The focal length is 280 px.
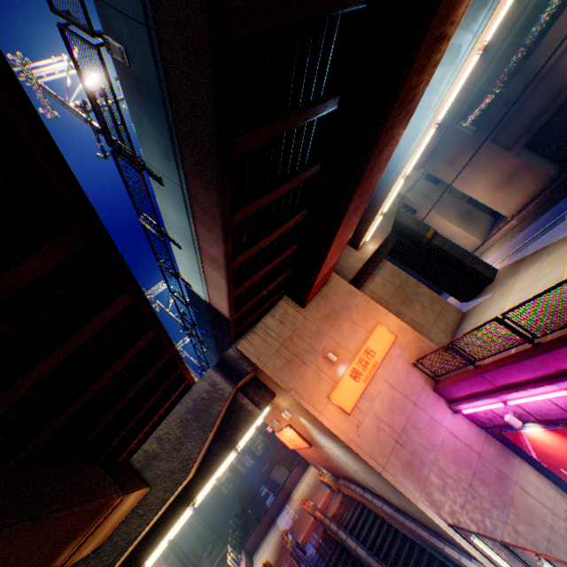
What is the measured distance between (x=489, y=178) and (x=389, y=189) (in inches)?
688

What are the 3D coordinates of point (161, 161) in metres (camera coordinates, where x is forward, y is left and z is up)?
(6.17, 2.65, 2.65)

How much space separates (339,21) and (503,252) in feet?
72.1

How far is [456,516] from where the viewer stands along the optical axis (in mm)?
10391

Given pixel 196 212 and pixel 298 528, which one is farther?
pixel 298 528

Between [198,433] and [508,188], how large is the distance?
28.9 m

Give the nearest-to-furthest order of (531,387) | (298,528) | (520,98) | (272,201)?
1. (272,201)
2. (531,387)
3. (298,528)
4. (520,98)

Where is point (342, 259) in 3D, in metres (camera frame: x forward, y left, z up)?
(16.31, -3.39, 1.40)

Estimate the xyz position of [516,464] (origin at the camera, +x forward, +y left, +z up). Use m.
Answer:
(11.58, -9.50, -7.40)

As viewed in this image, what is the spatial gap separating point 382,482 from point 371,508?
3.68 meters

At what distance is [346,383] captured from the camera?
12.3 metres

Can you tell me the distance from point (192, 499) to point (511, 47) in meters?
32.2

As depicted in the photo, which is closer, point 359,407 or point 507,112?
point 359,407

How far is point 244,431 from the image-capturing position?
12477mm

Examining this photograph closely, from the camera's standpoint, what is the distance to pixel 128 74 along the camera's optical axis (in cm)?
493

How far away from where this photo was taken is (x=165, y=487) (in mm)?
9984

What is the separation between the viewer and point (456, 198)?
101ft

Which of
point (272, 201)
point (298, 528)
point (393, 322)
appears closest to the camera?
point (272, 201)

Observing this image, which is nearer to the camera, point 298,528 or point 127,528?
point 127,528

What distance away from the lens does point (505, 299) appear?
1459cm

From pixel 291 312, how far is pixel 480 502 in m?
10.3

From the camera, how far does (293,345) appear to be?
42.3 feet

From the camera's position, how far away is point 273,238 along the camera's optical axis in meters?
8.79
